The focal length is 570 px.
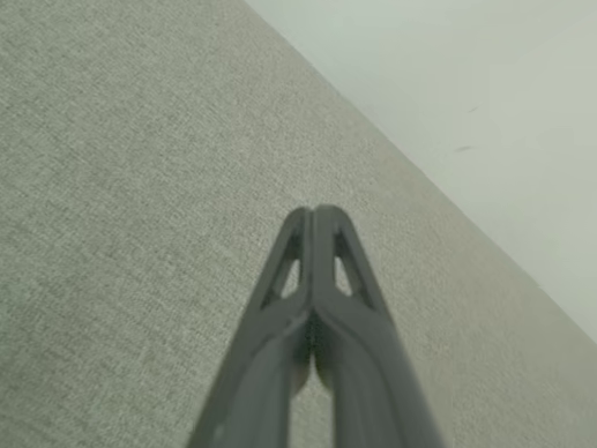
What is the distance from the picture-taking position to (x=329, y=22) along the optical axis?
1.869 feet

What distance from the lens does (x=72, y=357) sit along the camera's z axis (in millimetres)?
175

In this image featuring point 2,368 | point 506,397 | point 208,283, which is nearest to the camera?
point 2,368

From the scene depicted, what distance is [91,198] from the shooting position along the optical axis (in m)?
0.213

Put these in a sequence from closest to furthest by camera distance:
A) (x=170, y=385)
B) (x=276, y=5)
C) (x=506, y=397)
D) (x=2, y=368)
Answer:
(x=2, y=368)
(x=170, y=385)
(x=506, y=397)
(x=276, y=5)

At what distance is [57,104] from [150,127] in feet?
0.150

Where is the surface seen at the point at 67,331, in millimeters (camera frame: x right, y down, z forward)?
(-73, 34, 179)

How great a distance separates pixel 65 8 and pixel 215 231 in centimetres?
13.6

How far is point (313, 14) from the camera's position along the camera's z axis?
1.861ft

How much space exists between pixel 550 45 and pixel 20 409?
0.573m

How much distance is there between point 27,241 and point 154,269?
1.84 inches

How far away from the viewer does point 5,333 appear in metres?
0.166

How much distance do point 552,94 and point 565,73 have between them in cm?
2.4

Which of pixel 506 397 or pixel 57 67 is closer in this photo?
pixel 57 67

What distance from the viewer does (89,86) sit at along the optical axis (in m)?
0.251

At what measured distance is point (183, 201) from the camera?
0.248 m

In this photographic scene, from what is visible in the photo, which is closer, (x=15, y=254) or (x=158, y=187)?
(x=15, y=254)

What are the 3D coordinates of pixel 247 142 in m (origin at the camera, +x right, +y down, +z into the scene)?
(-0.028, -0.046, 0.317)

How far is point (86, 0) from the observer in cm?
29.1

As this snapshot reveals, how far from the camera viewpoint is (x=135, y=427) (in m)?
0.177

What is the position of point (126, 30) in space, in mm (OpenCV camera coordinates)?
(-93, -105, 301)

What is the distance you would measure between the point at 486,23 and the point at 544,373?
1.120ft

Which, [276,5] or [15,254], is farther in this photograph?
[276,5]
